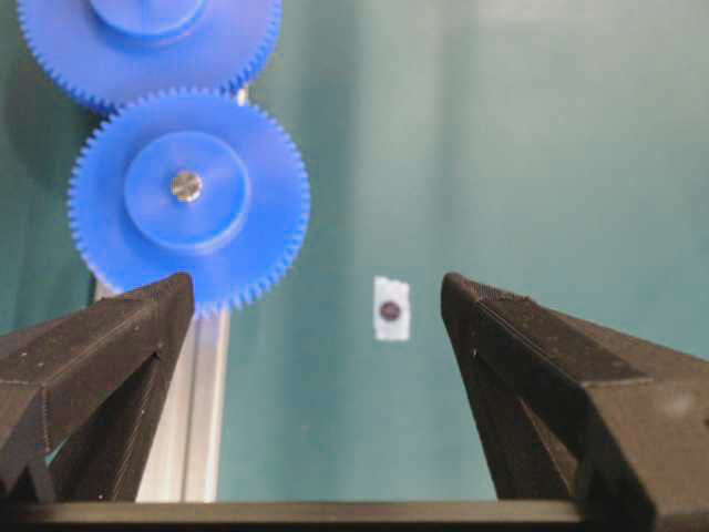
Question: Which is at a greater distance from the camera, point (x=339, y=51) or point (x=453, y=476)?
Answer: point (x=339, y=51)

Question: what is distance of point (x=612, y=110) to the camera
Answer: 41.8 cm

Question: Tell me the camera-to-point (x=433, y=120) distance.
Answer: 40.7 cm

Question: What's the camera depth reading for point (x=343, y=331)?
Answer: 36.5 cm

